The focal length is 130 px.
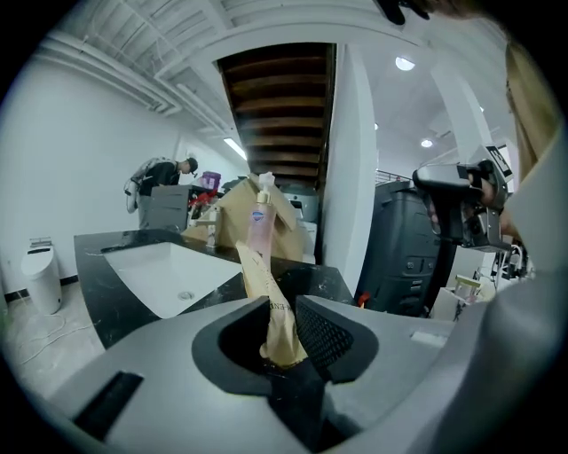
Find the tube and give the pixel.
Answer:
(283, 328)

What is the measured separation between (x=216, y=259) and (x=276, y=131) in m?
2.078

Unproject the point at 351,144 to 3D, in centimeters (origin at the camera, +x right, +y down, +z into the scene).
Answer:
(48.9, -61.1, 83.2)

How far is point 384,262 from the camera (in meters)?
0.704

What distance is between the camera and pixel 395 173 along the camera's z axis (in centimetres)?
546.1

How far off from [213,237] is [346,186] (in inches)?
36.13

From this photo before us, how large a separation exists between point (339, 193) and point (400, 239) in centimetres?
66.1

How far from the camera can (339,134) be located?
4.326 feet

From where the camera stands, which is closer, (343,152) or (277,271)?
(277,271)

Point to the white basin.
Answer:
(163,274)

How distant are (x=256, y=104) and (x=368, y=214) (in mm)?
1991

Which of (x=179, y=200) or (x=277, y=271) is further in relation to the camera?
(x=179, y=200)

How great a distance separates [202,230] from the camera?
0.603 meters

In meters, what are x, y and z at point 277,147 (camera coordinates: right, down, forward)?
(-0.116, -1.346, 2.041)

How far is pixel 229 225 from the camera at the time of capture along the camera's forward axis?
1.815 ft

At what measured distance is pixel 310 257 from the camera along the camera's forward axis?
96.5 cm

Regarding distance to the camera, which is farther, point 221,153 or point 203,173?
point 221,153

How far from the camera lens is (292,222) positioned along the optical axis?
0.544 meters

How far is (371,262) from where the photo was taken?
30.05 inches
